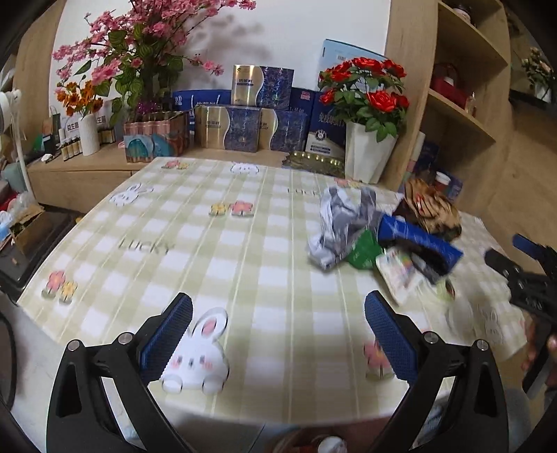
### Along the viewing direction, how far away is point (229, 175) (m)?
0.481 m.

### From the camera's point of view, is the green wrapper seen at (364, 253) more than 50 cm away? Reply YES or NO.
NO.

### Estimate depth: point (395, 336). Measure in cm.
7.1 cm.

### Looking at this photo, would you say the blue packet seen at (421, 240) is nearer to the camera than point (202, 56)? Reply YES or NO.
YES.

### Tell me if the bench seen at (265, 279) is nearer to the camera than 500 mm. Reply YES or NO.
YES.

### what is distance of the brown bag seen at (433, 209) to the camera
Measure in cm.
23.6 cm.

